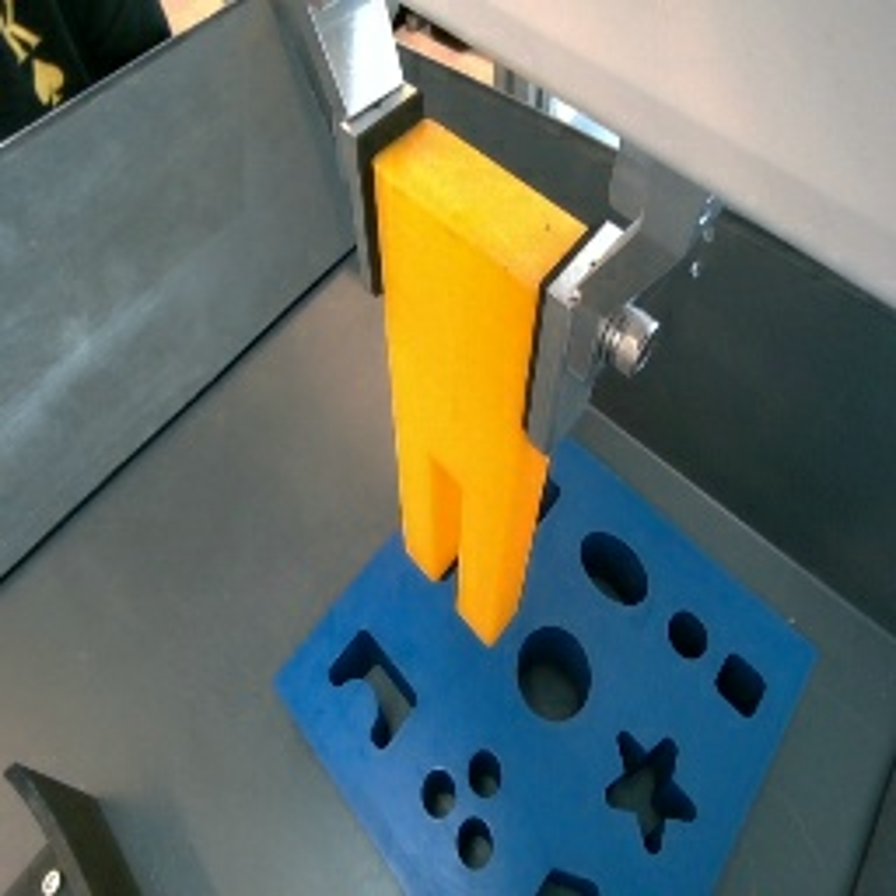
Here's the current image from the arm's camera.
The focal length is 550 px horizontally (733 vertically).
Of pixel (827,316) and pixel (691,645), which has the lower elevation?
Pixel (691,645)

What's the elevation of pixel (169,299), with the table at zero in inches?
2.0 inches

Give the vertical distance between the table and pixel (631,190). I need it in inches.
12.1 inches

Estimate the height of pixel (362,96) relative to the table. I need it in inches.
12.0 inches

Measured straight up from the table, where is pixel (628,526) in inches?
1.9 inches

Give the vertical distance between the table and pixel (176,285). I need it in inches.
2.1 inches

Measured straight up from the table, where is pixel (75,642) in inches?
0.0 inches

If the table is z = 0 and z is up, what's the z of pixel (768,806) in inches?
0.0 inches

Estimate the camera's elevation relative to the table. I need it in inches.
14.5 inches

